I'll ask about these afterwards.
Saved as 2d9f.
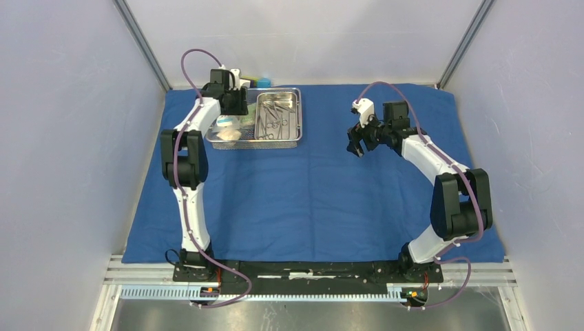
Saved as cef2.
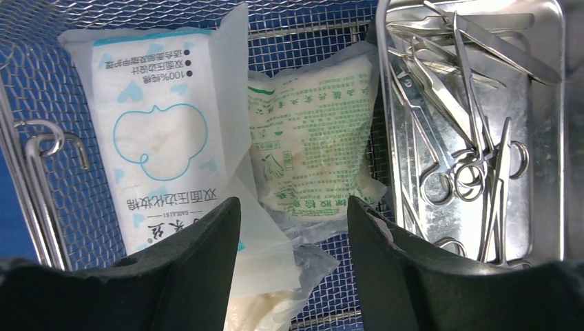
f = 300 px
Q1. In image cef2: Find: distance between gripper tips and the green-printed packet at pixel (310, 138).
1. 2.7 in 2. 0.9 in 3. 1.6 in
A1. 3. 1.6 in

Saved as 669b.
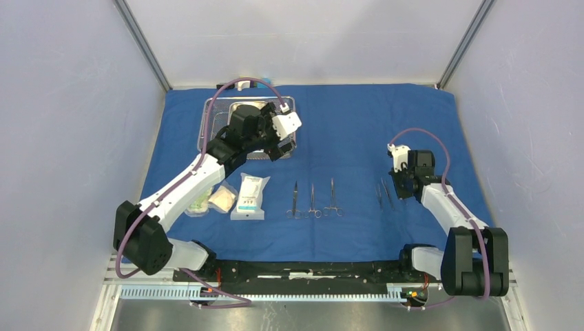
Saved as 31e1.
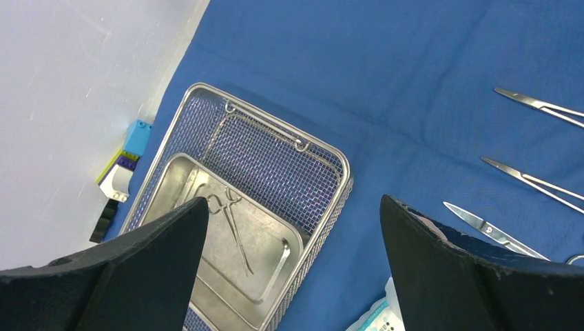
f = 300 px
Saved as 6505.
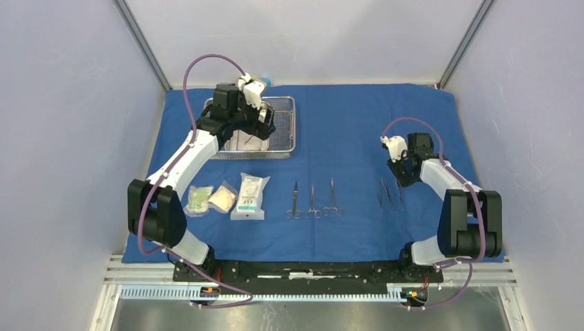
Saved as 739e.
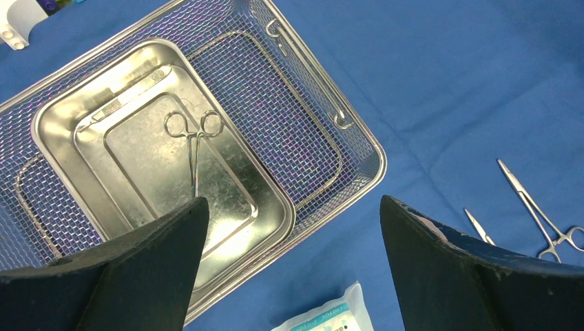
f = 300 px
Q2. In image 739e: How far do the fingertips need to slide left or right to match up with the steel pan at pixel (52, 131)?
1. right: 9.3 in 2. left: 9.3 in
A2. 2. left: 9.3 in

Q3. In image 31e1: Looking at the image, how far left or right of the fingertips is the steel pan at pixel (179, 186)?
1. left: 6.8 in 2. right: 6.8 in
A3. 1. left: 6.8 in

